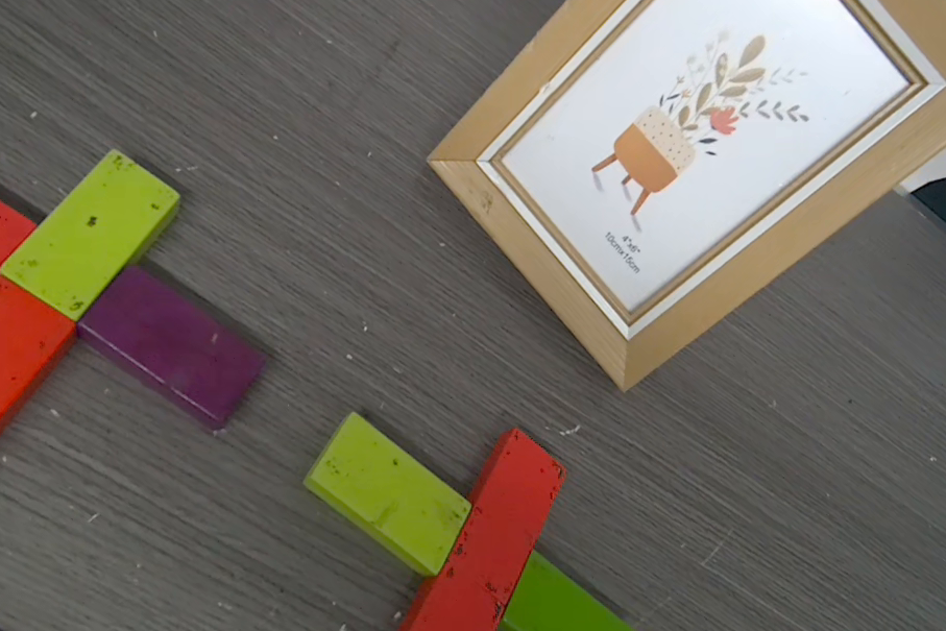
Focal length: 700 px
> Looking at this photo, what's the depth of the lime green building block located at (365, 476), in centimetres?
26.3
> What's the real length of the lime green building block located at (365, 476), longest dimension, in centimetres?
5.9
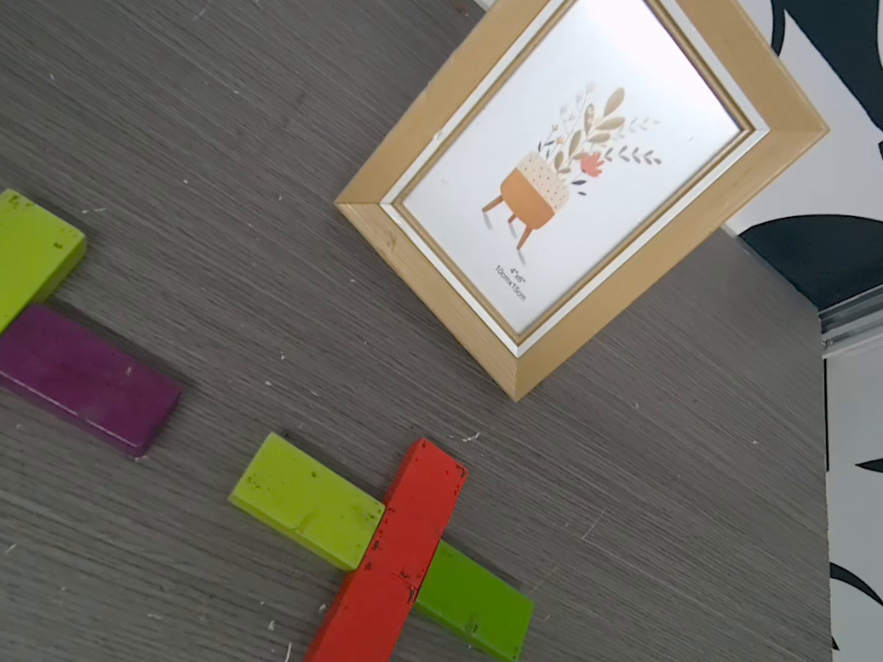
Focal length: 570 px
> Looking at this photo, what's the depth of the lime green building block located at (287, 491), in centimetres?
23.8
